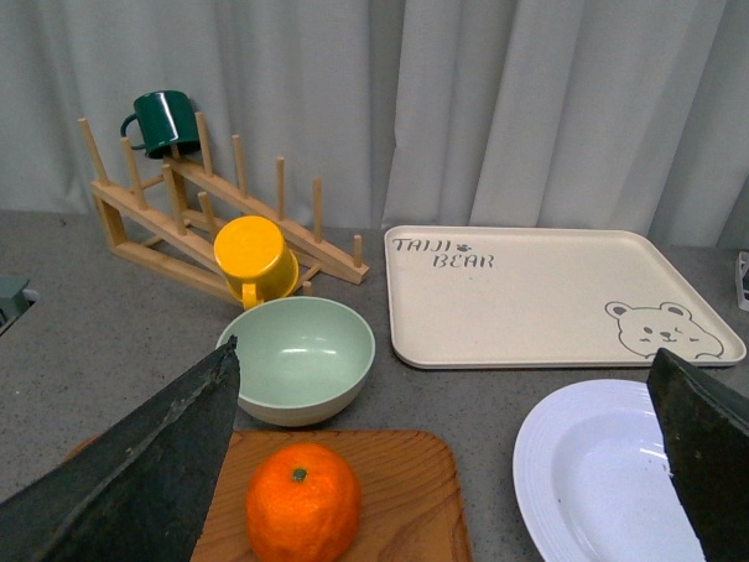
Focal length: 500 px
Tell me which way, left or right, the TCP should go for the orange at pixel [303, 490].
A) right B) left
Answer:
B) left
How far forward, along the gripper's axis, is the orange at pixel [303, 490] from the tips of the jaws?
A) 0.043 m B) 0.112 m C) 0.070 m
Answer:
B) 0.112 m
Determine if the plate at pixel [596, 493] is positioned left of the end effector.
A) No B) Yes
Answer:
A) No
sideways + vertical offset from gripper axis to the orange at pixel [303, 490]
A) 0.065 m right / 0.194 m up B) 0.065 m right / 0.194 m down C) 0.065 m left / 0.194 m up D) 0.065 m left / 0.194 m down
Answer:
D) 0.065 m left / 0.194 m down
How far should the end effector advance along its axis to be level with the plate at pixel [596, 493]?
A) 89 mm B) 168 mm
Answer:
B) 168 mm
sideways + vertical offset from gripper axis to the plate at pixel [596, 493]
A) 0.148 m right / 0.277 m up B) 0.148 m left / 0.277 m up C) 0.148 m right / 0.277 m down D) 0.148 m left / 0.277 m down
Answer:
C) 0.148 m right / 0.277 m down
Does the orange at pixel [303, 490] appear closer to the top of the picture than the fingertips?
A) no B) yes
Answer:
A) no
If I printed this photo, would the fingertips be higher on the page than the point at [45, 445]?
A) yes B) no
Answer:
A) yes
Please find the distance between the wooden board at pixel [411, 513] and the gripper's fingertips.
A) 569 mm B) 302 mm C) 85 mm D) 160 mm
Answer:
B) 302 mm
